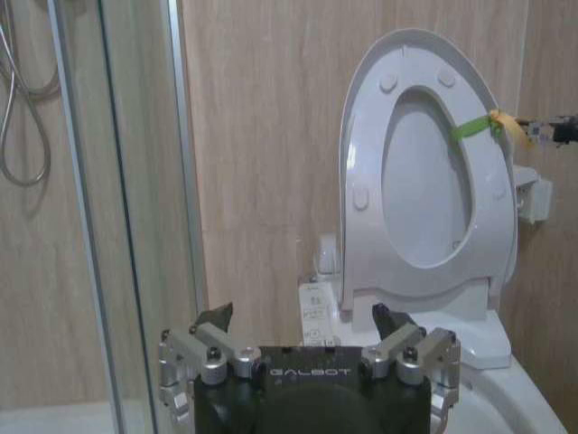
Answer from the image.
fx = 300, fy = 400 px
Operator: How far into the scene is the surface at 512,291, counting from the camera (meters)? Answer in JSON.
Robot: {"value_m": 1.010}
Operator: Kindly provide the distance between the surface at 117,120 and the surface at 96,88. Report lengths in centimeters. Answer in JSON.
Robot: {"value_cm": 4.7}
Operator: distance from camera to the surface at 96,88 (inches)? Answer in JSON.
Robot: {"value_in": 18.5}
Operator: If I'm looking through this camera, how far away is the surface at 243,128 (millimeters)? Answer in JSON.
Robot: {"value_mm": 924}
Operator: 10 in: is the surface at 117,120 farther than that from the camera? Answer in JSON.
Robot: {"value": true}
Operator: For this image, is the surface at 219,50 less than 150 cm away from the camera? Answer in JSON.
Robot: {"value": true}
